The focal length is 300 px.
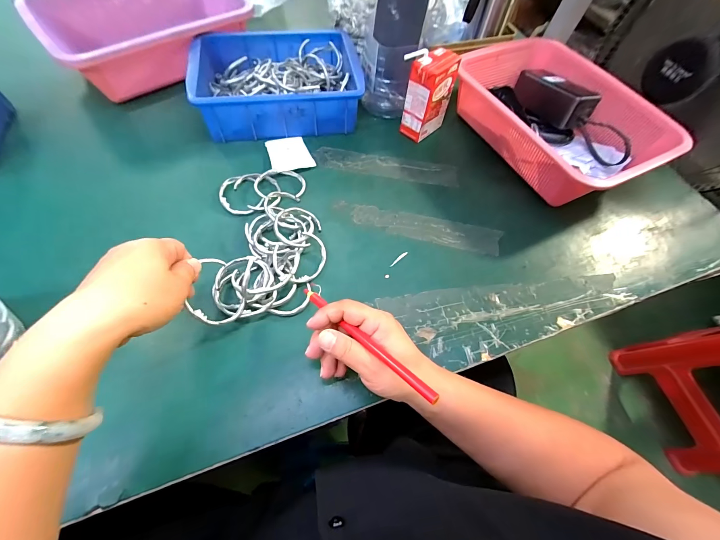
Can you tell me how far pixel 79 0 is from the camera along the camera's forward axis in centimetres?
53.0

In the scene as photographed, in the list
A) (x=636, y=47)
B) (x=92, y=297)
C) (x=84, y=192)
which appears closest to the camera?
(x=92, y=297)

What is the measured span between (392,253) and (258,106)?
28.0cm

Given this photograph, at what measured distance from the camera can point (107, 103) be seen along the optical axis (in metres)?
0.48

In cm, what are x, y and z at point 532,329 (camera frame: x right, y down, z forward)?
(20.2, 6.9, 35.3)

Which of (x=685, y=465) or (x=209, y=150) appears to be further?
(x=685, y=465)

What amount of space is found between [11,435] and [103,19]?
735 mm

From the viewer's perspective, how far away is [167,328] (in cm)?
31.8

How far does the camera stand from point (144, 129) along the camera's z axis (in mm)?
468

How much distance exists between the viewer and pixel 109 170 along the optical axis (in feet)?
1.38

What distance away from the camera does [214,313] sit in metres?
0.33

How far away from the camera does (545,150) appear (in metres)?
0.39

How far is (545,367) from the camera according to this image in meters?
1.03

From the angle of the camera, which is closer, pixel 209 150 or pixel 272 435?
pixel 272 435

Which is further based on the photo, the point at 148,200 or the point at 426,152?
the point at 426,152

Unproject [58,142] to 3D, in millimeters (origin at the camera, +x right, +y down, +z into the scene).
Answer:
(-430, -182, 432)

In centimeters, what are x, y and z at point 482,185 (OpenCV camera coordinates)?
(18.2, -12.5, 45.1)

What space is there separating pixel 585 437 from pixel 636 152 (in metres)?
0.41

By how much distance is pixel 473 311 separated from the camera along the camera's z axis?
0.36 m

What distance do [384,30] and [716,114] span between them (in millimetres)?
603

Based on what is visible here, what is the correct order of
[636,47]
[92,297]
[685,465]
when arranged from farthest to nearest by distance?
[685,465] → [636,47] → [92,297]

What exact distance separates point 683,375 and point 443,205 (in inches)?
40.83

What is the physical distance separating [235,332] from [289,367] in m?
0.07
